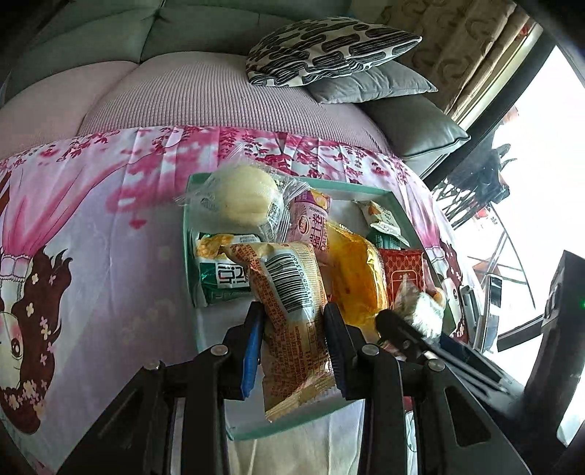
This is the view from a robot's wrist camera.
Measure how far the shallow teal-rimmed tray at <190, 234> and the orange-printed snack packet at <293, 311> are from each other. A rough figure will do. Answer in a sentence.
Measured point to point, the shallow teal-rimmed tray at <190, 234> and the orange-printed snack packet at <293, 311> are 4 inches apart.
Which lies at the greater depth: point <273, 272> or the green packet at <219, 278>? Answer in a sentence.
For point <273, 272> versus the green packet at <219, 278>, the deeper object is the green packet at <219, 278>.
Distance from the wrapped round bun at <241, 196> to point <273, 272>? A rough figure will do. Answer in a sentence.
The distance of point <273, 272> from the wrapped round bun at <241, 196> is about 3 inches.
